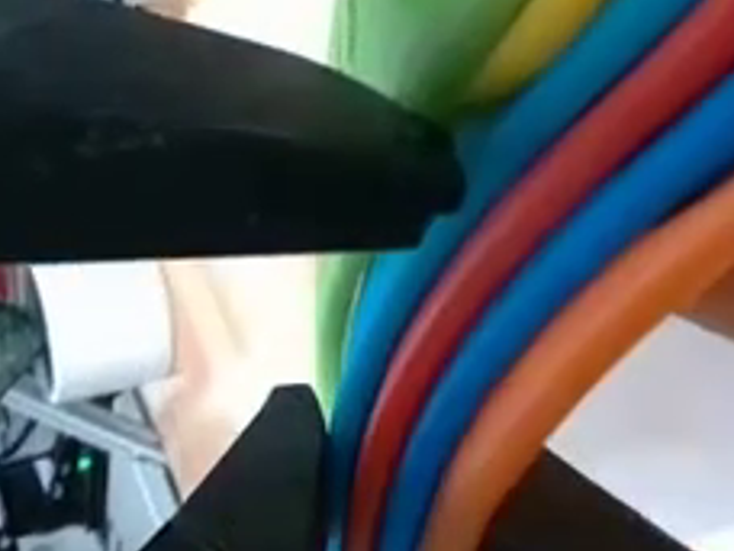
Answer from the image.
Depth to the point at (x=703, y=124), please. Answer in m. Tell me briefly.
The range from the camera to the point at (x=703, y=124) is 0.06 m.
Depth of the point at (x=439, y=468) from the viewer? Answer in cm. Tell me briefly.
The distance from the camera to the point at (x=439, y=468) is 8 cm.
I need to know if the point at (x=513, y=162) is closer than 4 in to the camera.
yes
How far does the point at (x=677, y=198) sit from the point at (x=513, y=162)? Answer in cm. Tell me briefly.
The distance separating the point at (x=513, y=162) and the point at (x=677, y=198) is roughly 1 cm.
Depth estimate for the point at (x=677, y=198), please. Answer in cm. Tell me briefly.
The point at (x=677, y=198) sits 7 cm from the camera.
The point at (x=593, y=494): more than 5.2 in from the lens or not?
no
